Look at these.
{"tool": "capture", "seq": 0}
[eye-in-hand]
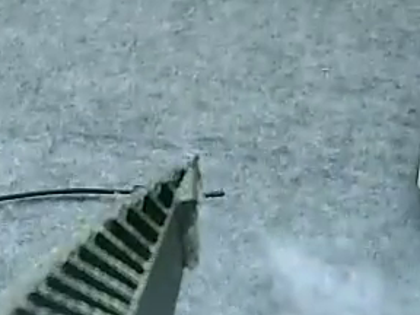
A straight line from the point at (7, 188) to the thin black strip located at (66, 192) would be 2.7 cm long.
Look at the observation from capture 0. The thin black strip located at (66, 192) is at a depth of 27.4 cm.
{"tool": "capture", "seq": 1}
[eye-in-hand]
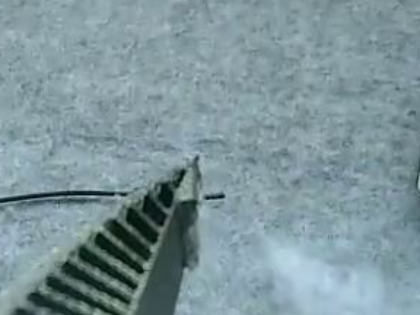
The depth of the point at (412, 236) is 24.1 cm.
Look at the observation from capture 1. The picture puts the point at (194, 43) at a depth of 29.2 cm.
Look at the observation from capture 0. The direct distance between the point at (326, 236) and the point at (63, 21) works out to 16.0 cm.
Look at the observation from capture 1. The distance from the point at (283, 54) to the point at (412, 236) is 9.2 cm.
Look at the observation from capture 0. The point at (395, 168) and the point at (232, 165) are 6.3 cm apart.
